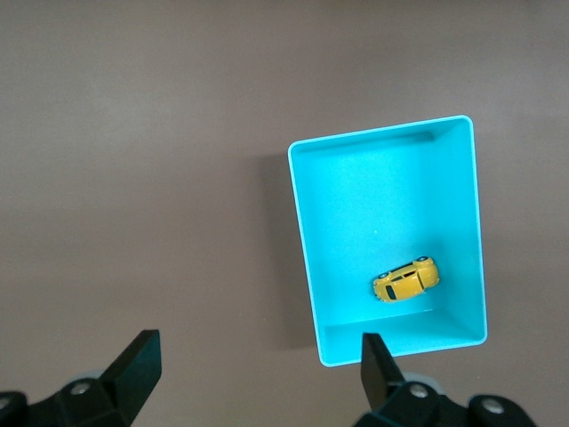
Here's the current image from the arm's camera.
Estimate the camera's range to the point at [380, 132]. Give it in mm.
approximately 459 mm
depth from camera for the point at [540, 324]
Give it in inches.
approximately 23.0 in
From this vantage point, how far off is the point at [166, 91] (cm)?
approximately 53.2 cm
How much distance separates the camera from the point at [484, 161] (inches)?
approximately 21.5 in
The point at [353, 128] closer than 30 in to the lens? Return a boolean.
true
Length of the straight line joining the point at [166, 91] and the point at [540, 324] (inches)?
approximately 28.8 in
